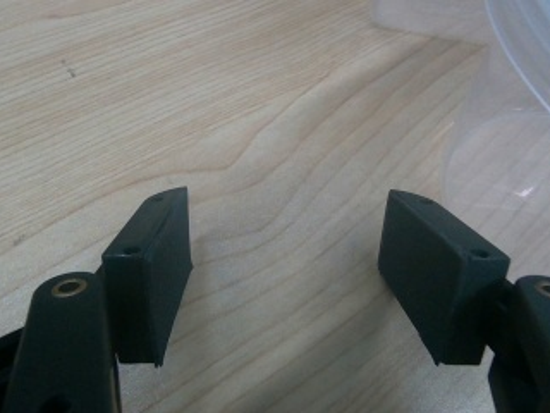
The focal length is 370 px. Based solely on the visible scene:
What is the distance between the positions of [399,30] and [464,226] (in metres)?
0.116

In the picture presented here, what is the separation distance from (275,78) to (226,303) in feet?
0.288

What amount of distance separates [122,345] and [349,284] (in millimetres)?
62

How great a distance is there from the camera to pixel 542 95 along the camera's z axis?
0.481 feet

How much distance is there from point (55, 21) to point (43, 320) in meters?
0.149

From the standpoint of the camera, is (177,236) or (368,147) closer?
(177,236)

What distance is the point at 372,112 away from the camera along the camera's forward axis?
0.451 feet

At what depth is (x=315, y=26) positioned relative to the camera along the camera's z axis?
0.160 metres

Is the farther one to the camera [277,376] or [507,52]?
[507,52]

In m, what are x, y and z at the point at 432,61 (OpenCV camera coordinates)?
(0.063, -0.058, 0.153)

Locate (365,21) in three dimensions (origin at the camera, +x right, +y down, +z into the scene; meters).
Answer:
(0.039, -0.080, 0.163)

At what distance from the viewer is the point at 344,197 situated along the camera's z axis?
119 mm

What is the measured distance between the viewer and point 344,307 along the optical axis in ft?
0.336

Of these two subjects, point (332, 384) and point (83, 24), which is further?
point (83, 24)

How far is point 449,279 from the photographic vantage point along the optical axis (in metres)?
0.071

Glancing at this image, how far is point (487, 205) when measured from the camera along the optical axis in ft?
0.398

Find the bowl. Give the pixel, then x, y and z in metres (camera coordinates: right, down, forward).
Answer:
(542,129), at (0.095, -0.027, 0.138)

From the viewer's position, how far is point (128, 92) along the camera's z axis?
0.135 m
